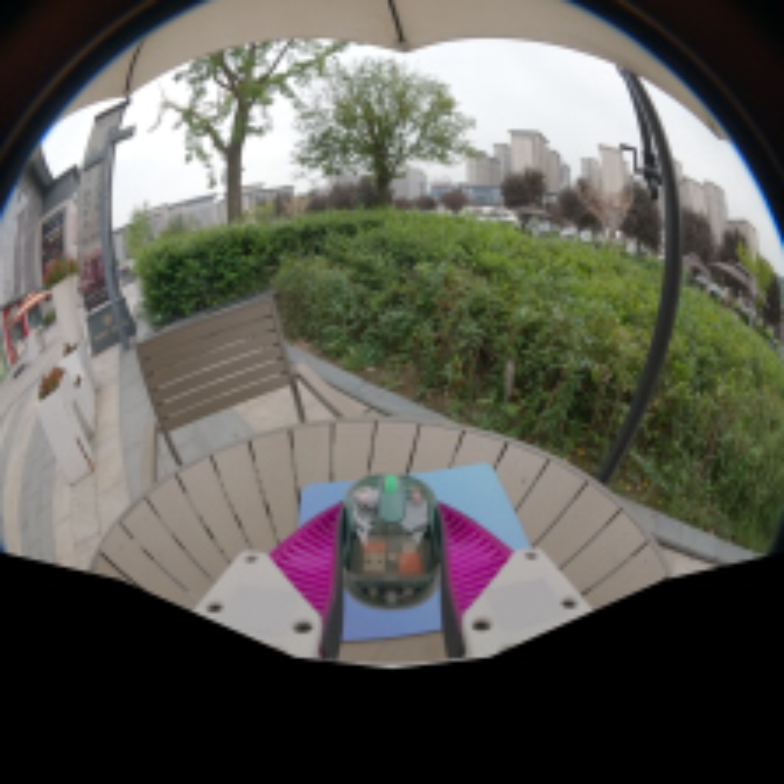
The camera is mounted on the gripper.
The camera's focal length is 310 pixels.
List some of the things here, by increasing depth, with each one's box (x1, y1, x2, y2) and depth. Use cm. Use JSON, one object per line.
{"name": "blue mat", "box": [298, 466, 528, 640], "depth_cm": 36.9}
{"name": "brown slatted chair", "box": [136, 294, 374, 486], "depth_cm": 79.0}

